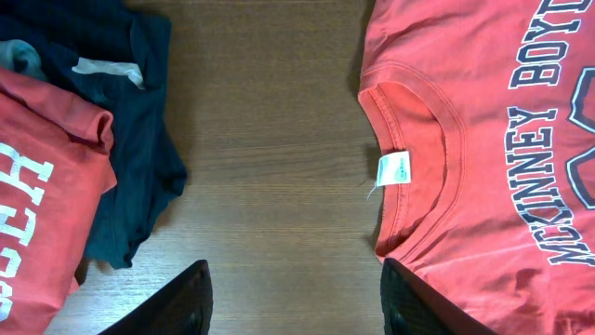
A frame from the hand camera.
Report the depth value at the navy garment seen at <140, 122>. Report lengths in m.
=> 0.259 metres
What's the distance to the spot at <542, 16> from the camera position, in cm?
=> 27.6 centimetres
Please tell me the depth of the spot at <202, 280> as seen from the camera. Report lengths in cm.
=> 8.7 centimetres
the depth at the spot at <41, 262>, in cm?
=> 24.9 centimetres
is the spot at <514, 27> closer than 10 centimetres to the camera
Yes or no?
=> no
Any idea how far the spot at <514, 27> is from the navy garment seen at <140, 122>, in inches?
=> 13.8 inches
